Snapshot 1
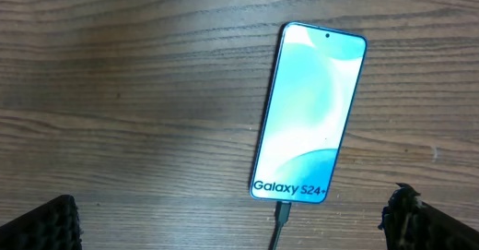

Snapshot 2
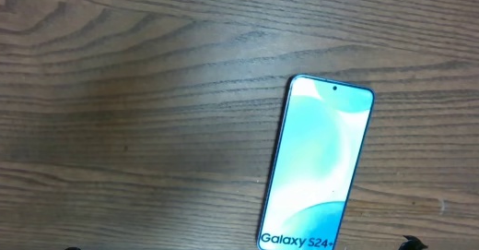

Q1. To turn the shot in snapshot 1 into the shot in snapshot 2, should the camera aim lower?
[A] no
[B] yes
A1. A

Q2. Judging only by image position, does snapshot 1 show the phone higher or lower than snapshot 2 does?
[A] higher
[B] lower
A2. A

